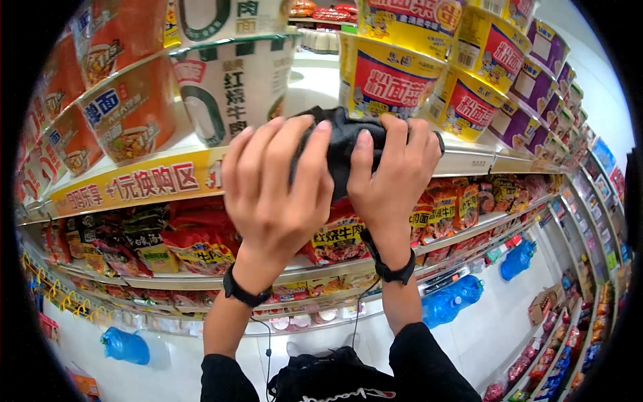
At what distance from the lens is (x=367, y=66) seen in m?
0.19

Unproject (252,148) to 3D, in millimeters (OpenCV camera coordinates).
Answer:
(-52, -36, 135)

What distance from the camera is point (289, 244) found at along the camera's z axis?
0.18 m

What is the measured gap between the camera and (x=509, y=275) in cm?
122.4

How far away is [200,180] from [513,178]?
1.09 meters

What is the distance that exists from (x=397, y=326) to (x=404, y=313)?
4.4 centimetres

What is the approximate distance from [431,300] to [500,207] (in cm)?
77.3

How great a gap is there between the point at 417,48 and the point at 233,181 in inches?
8.64

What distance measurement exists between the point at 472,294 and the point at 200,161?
147.4 cm

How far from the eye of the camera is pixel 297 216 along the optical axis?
15.3 centimetres

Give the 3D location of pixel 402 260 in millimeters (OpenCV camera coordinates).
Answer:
(103, 81, 253)

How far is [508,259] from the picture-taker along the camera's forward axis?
1.26 metres

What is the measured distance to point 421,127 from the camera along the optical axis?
18.6 centimetres

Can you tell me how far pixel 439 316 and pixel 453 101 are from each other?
3.925ft

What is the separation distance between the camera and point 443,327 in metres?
0.93

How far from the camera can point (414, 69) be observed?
0.17 metres

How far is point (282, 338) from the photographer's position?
145.5 cm

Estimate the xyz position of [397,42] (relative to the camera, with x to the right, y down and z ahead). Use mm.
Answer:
(75, -164, 157)
